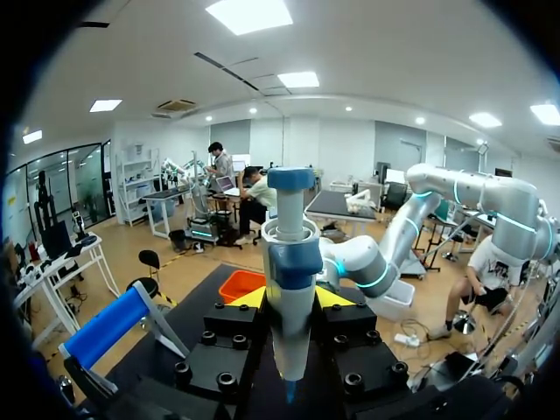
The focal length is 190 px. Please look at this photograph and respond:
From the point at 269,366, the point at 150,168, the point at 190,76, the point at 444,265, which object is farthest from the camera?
the point at 150,168

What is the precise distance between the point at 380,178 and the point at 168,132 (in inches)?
240.14

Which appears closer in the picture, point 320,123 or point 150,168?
point 150,168

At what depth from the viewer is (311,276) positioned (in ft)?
0.253

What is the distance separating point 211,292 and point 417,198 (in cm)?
88.1

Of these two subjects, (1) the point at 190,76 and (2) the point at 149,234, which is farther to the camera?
(2) the point at 149,234

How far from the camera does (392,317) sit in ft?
4.233

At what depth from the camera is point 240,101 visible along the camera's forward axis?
11.003ft

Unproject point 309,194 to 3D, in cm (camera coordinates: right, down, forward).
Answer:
(43.8, -53.7, 403.3)

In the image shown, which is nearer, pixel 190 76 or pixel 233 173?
pixel 190 76

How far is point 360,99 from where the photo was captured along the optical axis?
2852mm

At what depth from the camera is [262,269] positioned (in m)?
2.122

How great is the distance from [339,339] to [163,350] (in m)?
0.626

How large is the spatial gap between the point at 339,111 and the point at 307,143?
129.6 cm

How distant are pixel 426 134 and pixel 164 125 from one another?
24.646 ft

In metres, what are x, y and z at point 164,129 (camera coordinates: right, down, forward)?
(-3.513, -2.510, 3.895)

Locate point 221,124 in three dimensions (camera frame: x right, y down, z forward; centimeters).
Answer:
(-228.3, -320.5, 541.7)

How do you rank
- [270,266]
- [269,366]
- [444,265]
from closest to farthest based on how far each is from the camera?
[270,266] < [269,366] < [444,265]

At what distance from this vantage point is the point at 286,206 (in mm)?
72

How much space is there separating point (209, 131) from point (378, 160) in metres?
5.554

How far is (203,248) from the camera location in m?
2.501

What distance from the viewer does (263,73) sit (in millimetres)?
2149

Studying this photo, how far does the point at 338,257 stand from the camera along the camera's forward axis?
444 mm
